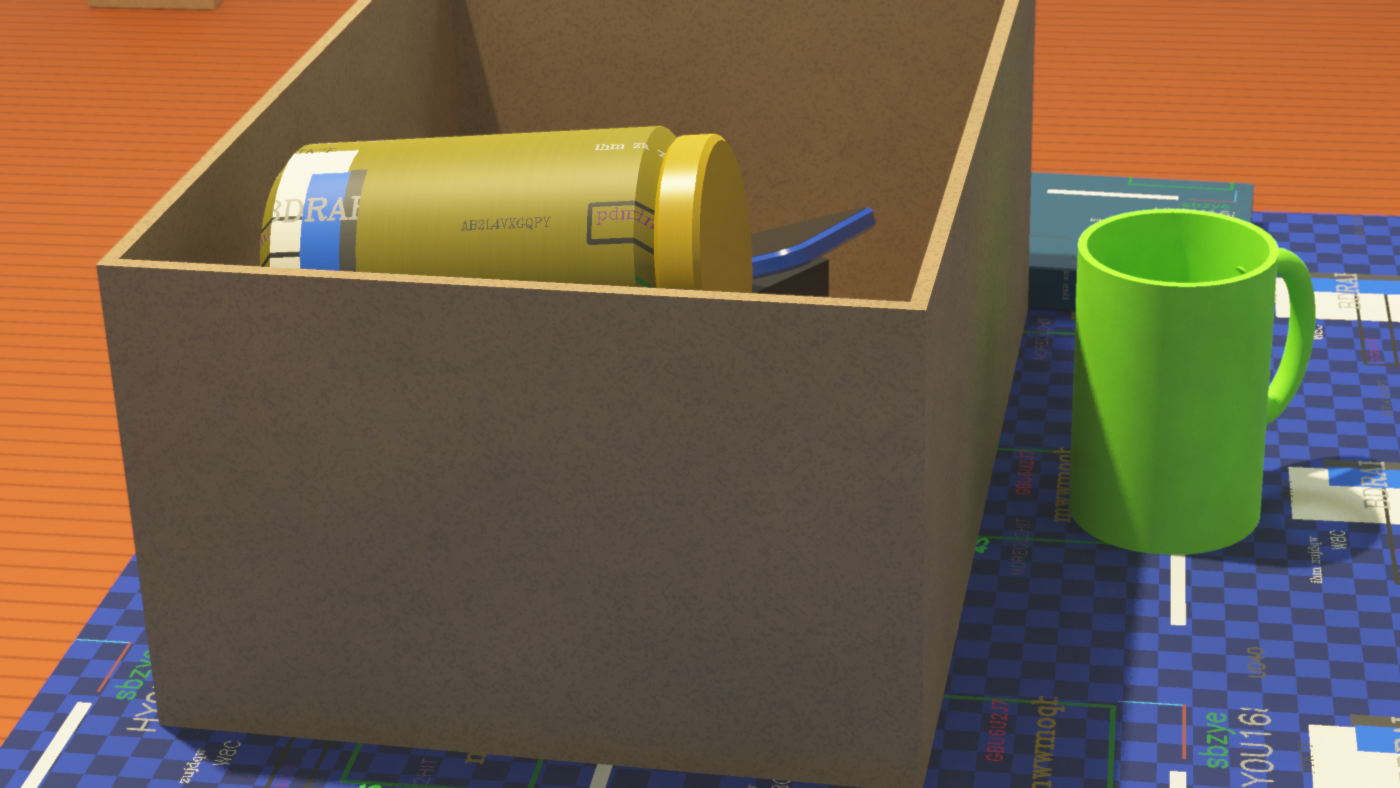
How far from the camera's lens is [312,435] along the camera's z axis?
0.861 metres

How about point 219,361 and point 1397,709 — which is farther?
point 1397,709

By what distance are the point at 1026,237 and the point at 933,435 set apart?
1.144 ft

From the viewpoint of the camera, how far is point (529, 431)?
844 millimetres

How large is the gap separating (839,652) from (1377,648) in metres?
0.211

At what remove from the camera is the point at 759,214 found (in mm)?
1208

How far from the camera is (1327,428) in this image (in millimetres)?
1097

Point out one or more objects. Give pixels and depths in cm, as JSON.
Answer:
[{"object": "mug", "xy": [1179, 376], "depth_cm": 97.6}]

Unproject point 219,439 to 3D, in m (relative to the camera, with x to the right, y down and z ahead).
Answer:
(-0.153, 0.015, 0.868)

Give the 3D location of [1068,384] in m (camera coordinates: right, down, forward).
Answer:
(0.154, -0.004, 1.140)

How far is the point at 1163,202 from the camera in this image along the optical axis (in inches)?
49.68

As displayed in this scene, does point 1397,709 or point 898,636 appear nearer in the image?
point 898,636

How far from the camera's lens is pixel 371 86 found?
1090mm

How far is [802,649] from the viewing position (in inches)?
33.84

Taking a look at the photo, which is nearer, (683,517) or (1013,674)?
(683,517)

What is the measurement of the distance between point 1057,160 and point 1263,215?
199.0cm

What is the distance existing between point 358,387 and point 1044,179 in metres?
0.528

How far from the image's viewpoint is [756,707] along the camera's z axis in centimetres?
87.3
